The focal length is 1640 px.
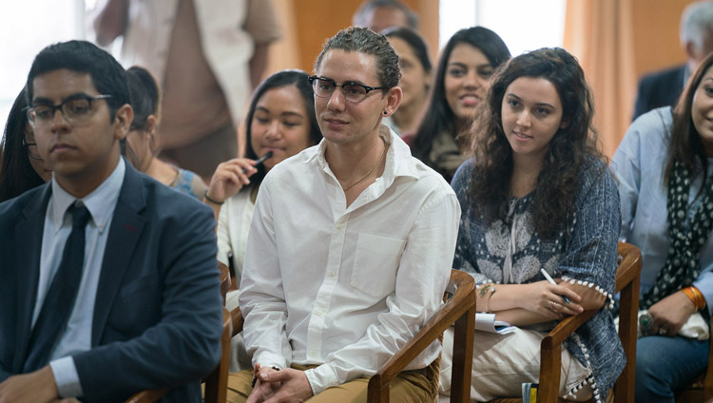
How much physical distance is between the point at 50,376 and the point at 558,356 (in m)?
1.71

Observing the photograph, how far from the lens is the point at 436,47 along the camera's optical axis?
1061 cm

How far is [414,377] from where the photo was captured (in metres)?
3.93

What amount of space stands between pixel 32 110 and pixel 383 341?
45.4 inches

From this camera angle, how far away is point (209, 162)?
380 inches

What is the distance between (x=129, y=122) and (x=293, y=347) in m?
1.12

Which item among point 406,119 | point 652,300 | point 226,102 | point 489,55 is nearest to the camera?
point 652,300

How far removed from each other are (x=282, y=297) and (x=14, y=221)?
3.74 ft

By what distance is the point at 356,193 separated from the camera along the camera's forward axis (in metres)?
4.09

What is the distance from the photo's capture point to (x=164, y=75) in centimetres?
931

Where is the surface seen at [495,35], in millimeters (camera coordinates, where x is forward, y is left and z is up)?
(6504, -553, 659)

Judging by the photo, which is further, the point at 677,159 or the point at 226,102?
the point at 226,102

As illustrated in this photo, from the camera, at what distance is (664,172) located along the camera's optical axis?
5484 millimetres

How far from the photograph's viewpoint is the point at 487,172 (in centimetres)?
504

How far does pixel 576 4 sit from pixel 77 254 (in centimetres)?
828

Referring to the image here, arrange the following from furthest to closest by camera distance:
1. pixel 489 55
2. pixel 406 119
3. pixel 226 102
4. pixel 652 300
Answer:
pixel 226 102 → pixel 406 119 → pixel 489 55 → pixel 652 300

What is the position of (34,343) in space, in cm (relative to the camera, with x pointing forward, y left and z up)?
(302, 59, -26)

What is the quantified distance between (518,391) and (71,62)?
1993 mm

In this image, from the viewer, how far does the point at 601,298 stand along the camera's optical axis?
444 cm

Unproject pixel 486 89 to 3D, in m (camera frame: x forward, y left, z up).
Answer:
(5.28, -0.42, 0.36)

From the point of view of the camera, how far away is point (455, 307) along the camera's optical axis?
12.5ft

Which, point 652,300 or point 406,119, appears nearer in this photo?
point 652,300

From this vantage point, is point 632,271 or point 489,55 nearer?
point 632,271
